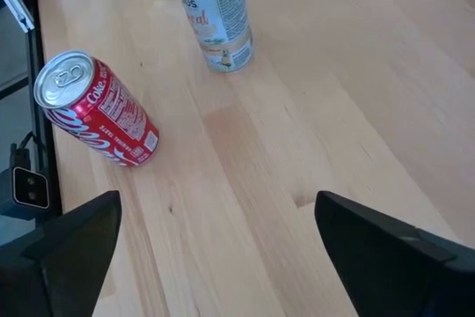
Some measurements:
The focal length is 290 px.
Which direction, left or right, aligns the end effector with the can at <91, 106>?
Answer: left
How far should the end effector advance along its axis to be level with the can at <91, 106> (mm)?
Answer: 126
